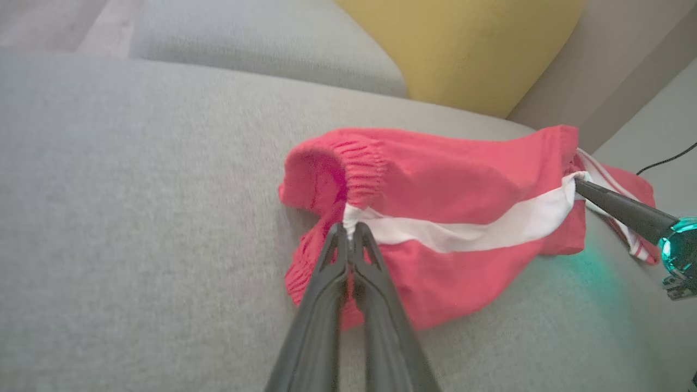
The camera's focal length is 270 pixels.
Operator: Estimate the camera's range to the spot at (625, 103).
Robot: The camera is 647 mm from the spot at (625, 103).
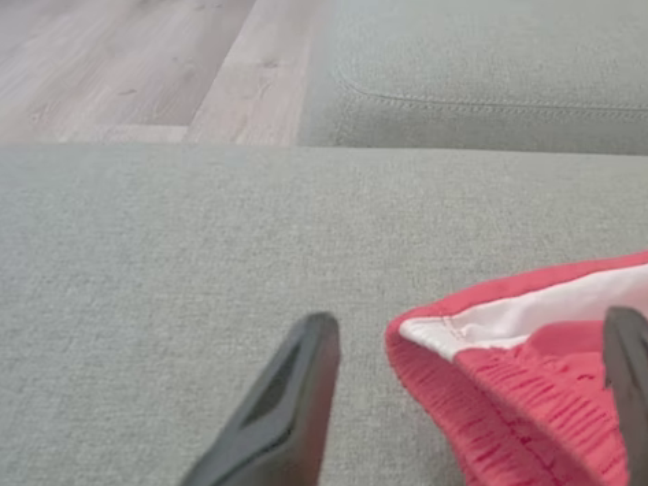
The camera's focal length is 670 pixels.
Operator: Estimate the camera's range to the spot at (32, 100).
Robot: The camera is 1407 mm from the spot at (32, 100).
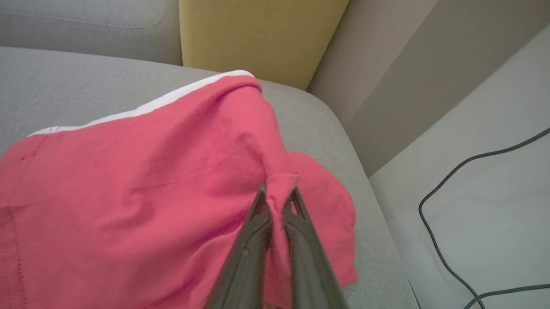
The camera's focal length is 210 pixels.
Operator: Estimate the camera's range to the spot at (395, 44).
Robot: The camera is 330 mm from the spot at (395, 44).
